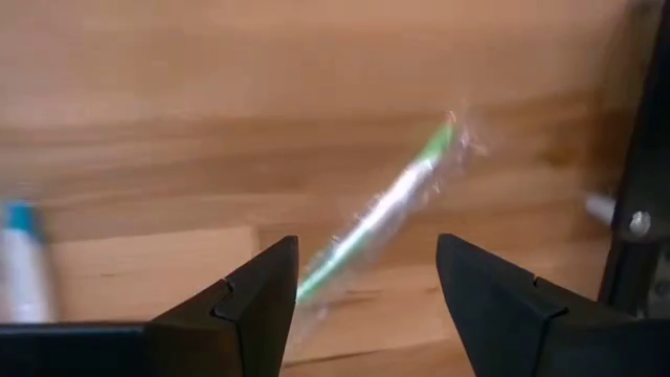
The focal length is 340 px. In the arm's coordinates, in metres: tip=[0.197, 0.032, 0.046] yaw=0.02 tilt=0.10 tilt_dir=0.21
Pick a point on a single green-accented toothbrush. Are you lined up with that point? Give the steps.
Single green-accented toothbrush: at (382, 214)
Going straight down, the gripper lands at: (352, 187)
Error right in the image ≈ 0.015 m
Error up in the image ≈ -0.014 m
Image right, in the arm's axes = (cos(yaw), sin(yaw)) = (cos(0.02), sin(0.02)) = (1.000, 0.020)
Image up, in the arm's axes = (-sin(yaw), cos(yaw)) = (-0.020, 1.000)
Move = error right × image right + error up × image up = 0.015 × (1.000, 0.020) + (-0.014) × (-0.020, 1.000) = (0.015, -0.014) m
Target = tip + move = (0.197, 0.032) + (0.015, -0.014) = (0.212, 0.018) m
Distance to move = √(0.015² + (-0.014)²) = 0.021 m
Lined up (within 0.02 m)? 0.021 ≥ 0.02, so no
